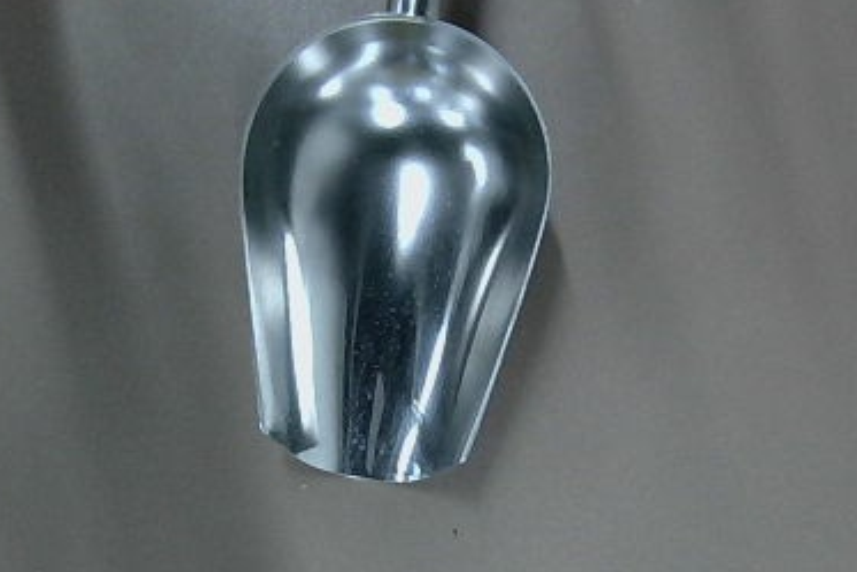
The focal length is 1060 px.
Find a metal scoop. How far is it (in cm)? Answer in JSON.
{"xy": [398, 145], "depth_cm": 32.9}
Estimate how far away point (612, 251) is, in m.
0.365
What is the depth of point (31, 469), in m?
0.371
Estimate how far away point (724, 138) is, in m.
0.363
